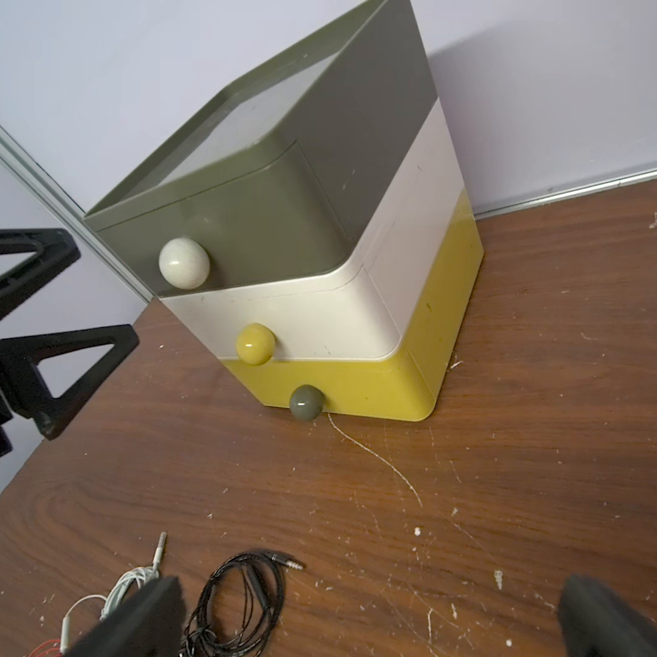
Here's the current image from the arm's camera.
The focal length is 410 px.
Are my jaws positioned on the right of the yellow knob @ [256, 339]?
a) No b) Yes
b
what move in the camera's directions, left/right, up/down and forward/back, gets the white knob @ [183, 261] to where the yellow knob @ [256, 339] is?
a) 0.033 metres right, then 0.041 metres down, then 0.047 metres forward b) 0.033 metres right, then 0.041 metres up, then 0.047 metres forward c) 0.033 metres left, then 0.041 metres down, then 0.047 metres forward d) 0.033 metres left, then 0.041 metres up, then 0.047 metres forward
a
